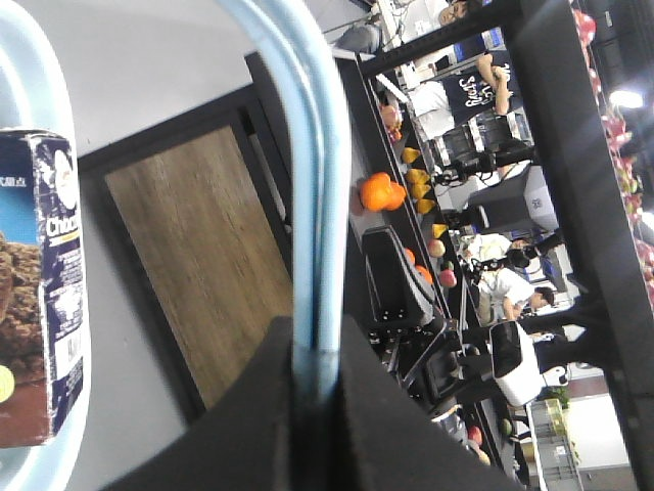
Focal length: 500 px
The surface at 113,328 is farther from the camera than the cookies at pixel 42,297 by four feet.
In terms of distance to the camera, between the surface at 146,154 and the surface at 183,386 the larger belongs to the surface at 183,386.
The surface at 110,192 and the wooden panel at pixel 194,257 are one foot apart.
